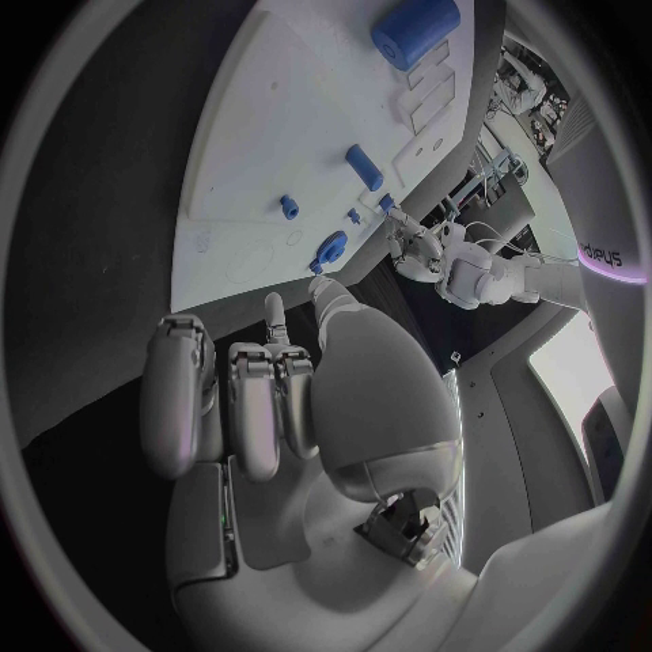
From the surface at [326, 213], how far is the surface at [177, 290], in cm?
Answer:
Roughly 18.1 centimeters.
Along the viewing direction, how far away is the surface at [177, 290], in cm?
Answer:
Roughly 14.0 centimeters.
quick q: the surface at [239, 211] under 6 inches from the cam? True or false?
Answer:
True.
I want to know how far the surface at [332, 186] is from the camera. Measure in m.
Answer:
Roughly 0.162 meters.
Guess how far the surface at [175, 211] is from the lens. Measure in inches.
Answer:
Roughly 3.8 inches.
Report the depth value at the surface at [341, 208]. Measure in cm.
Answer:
Roughly 22.3 centimeters.
